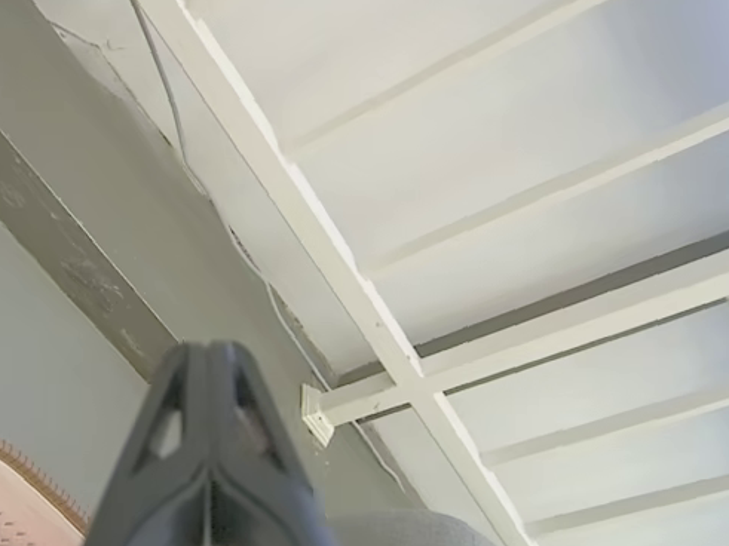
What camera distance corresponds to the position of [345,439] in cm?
112.7

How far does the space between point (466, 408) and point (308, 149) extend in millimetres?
620

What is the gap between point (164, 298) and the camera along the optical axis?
79.0 centimetres

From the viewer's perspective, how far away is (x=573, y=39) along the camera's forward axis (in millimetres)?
923

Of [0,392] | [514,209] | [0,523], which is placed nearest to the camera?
[0,523]

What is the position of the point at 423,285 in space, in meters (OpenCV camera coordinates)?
(0.082, 0.018, 1.114)

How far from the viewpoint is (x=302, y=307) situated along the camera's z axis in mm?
1119

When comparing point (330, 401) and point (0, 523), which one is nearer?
point (0, 523)

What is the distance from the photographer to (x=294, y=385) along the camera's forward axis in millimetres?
1038

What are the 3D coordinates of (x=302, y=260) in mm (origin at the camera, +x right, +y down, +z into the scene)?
(-93, -20, 1082)

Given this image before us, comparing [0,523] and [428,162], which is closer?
[0,523]

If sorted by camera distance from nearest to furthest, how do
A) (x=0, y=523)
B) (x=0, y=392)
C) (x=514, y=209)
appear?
(x=0, y=523), (x=0, y=392), (x=514, y=209)

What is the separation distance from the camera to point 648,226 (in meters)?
1.072

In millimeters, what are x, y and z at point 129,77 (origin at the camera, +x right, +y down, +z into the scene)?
(-306, -262, 927)

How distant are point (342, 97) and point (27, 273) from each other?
47.9 centimetres

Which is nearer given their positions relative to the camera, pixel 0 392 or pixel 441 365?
pixel 0 392

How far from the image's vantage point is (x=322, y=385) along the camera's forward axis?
1.124 m

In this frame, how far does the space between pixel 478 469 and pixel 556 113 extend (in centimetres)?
49.3

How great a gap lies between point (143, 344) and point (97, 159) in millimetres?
218

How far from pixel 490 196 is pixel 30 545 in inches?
29.60

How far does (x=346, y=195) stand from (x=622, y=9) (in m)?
0.373

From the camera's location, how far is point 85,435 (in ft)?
2.209

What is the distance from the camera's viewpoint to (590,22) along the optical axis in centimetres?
91.4
